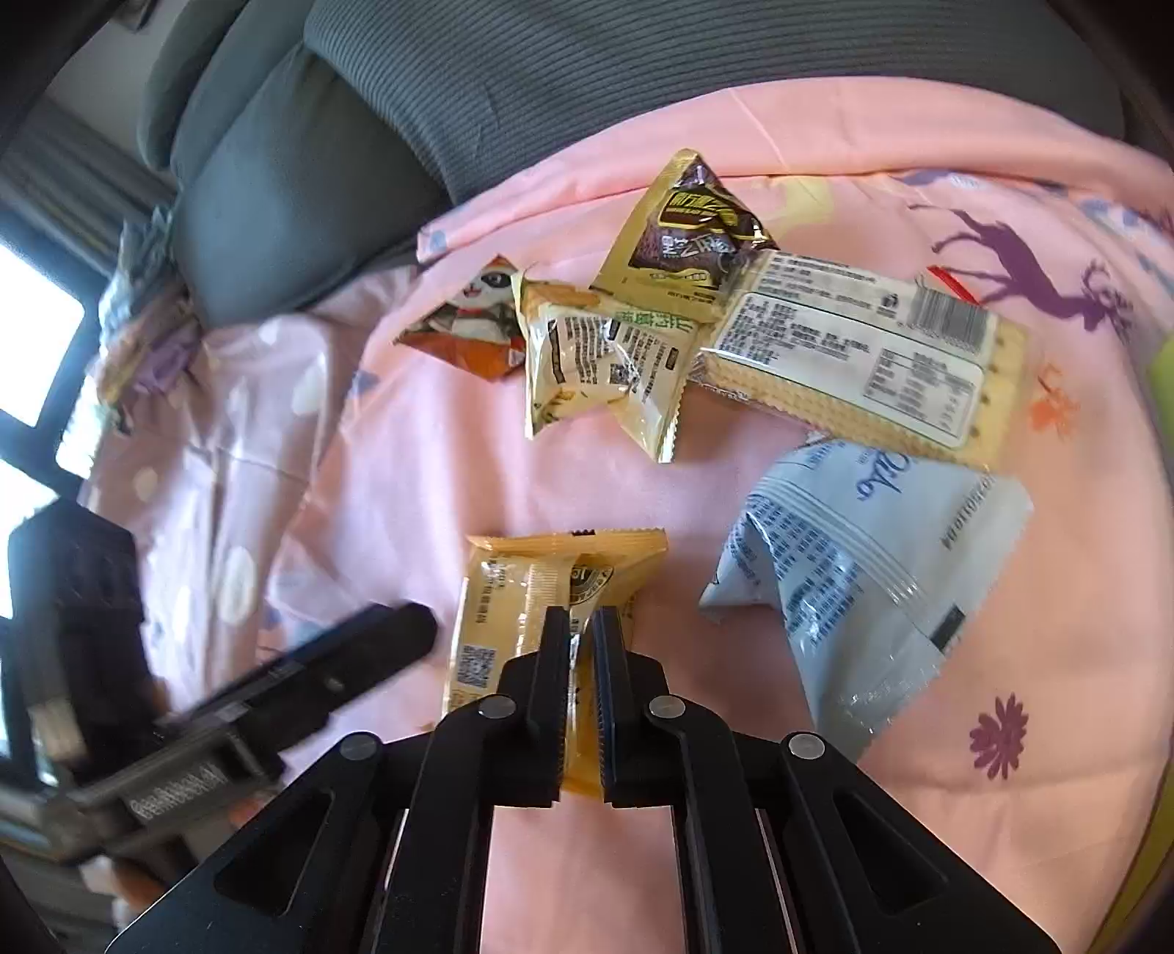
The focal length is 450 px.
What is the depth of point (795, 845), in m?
0.049
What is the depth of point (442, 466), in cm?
22.2
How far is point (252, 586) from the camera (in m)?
0.301
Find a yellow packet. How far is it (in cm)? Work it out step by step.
Position in the image: (593, 349)
Edge pixels: (526, 357), (683, 386)
Size in the image = √((683 − 526)² + (386 − 357)²) = 160 px
Real size ≈ 5.9 cm
Distance from the camera = focal length × real size / size in the image = 450 × 5.9 / 160 = 16.6 cm
